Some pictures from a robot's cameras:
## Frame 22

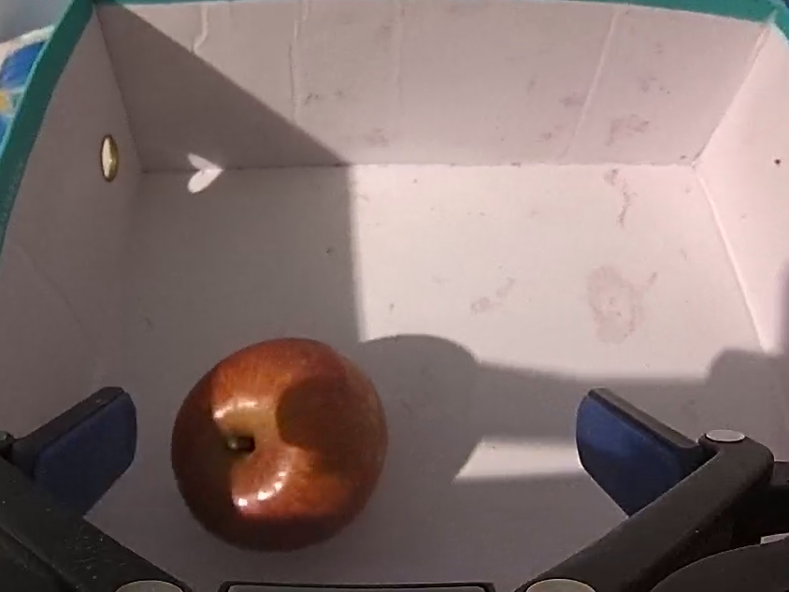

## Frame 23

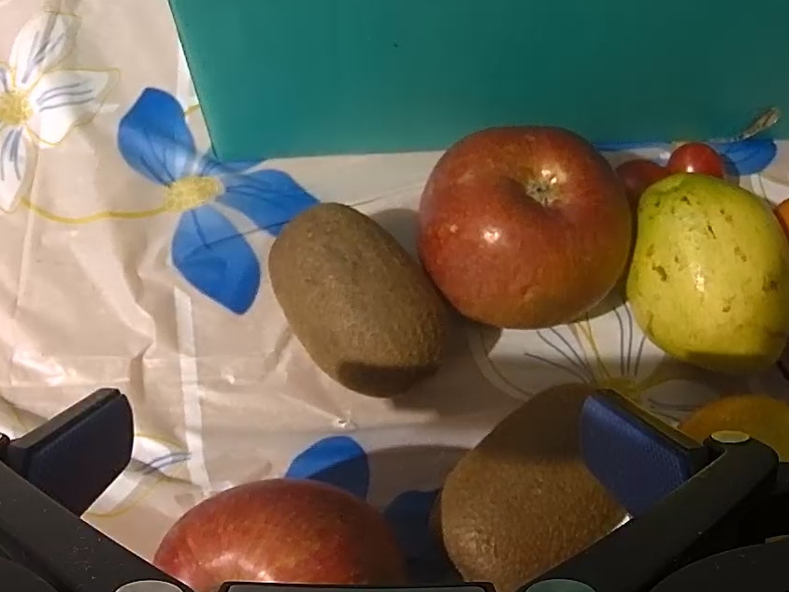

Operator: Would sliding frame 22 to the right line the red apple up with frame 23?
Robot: yes
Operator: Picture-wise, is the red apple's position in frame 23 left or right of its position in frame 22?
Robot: right
